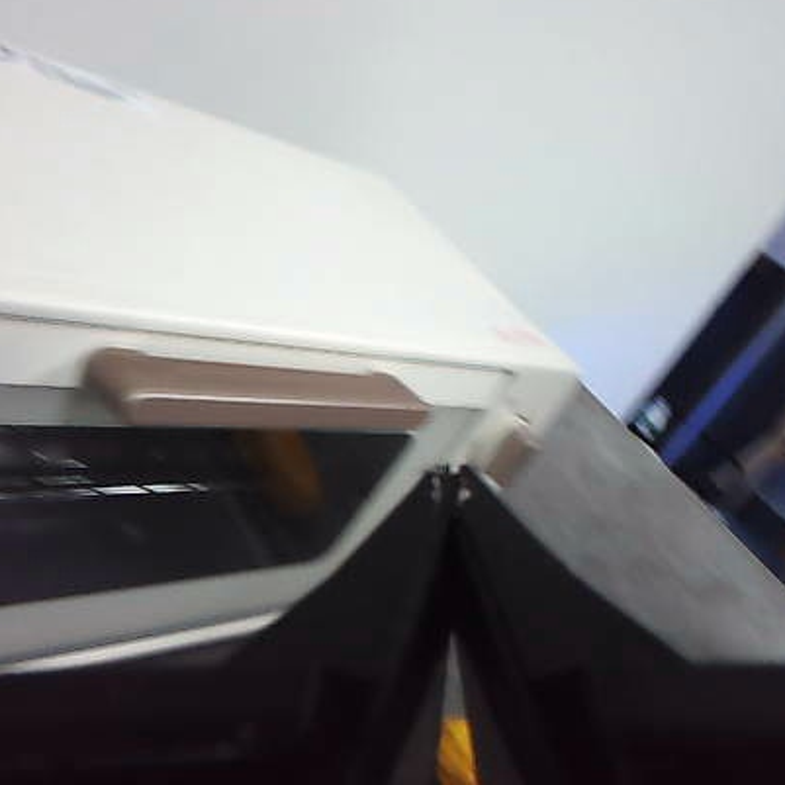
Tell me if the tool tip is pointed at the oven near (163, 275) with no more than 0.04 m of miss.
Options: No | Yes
No
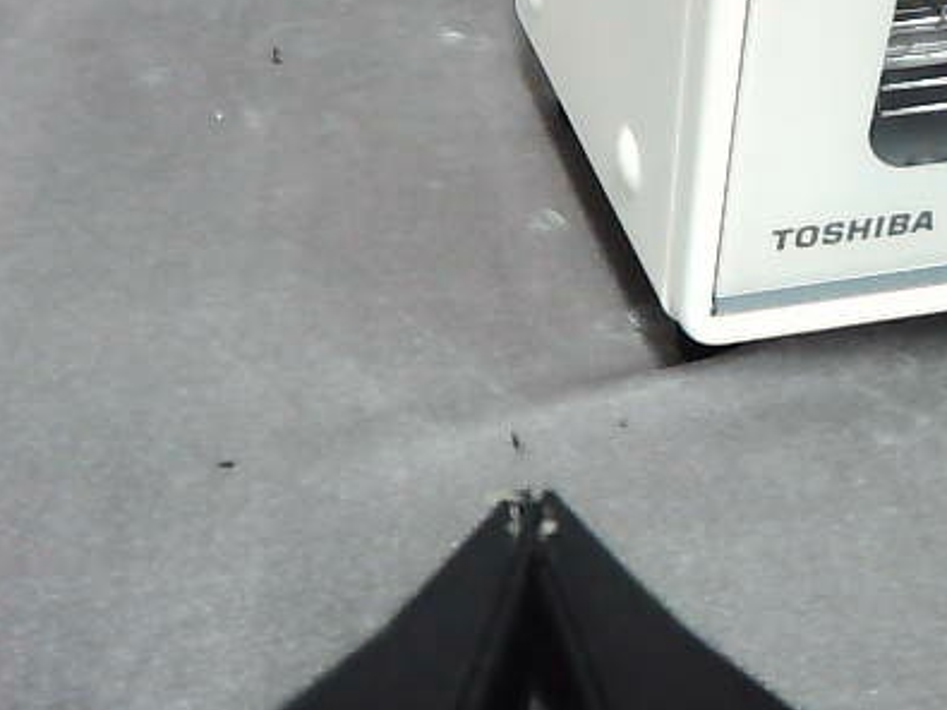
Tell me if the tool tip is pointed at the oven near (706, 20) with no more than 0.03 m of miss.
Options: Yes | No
No
